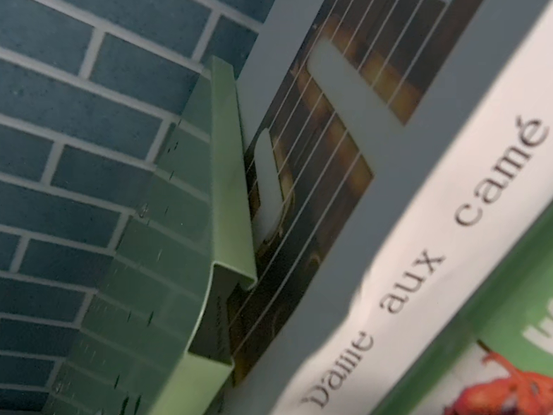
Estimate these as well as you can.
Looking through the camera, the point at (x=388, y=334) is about 10 centimetres away.
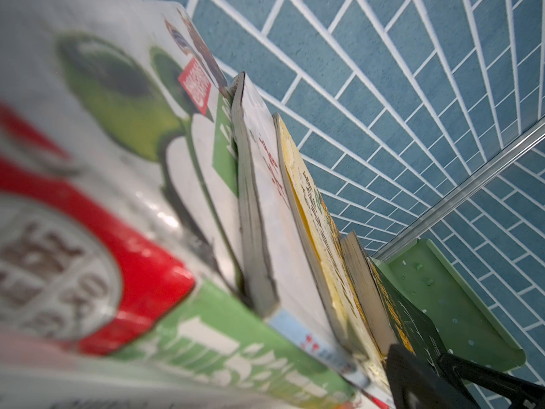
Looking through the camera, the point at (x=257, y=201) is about 8 centimetres away.
